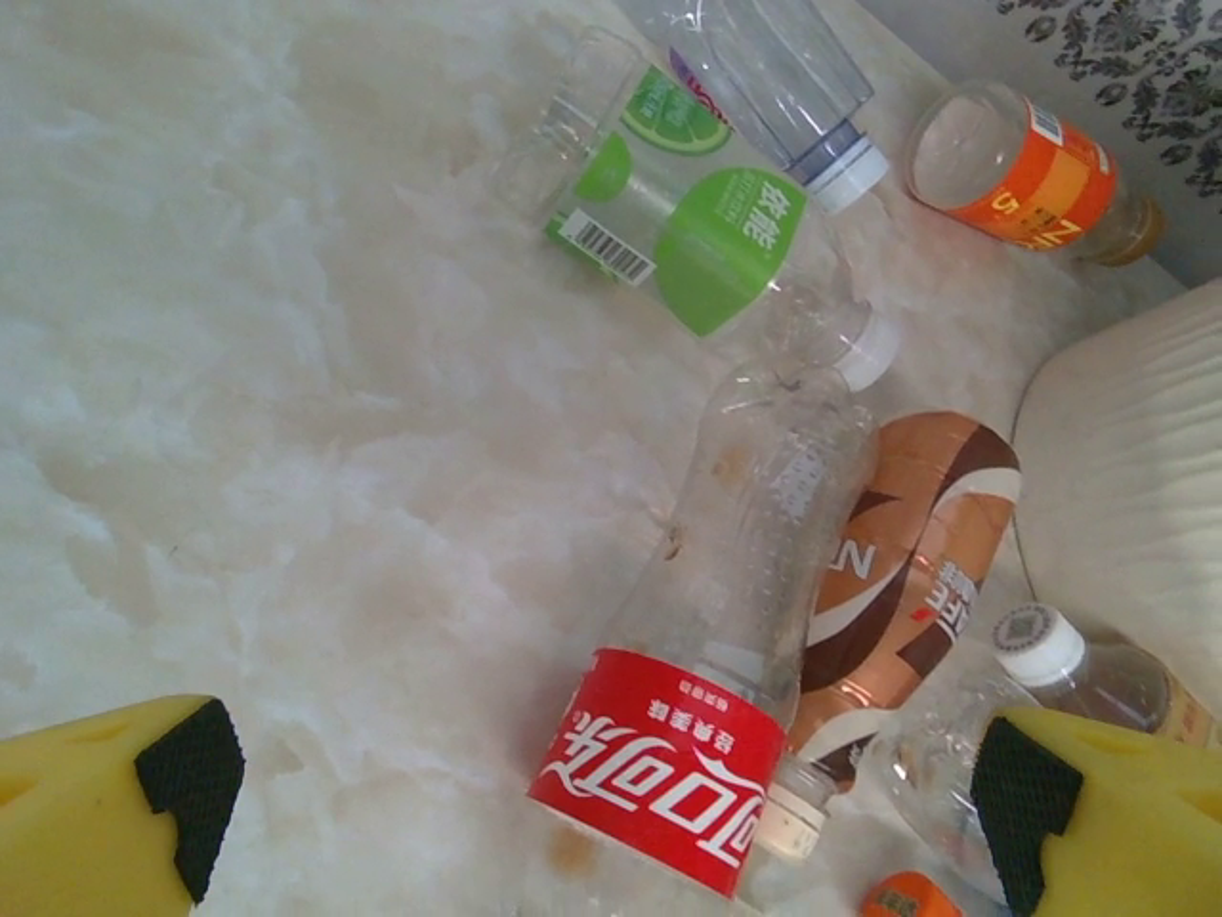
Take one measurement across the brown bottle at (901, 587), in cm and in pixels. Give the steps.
Physical size: about 13.3 cm
Edges: (829, 774), (967, 418)
Apparent size = sqrt((967 - 829)^2 + (774 - 418)^2) = 382 px
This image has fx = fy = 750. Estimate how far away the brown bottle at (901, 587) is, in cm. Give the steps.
Distance from the camera = focal length * physical size / apparent size = 750 * 13.3 / 382 = 26.1 cm
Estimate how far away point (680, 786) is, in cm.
18.8
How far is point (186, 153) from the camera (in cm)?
23.2
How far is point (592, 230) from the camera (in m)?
0.26
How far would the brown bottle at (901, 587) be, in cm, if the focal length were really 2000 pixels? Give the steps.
Distance from the camera = focal length * physical size / apparent size = 2000 * 13.3 / 382 = 69.6 cm
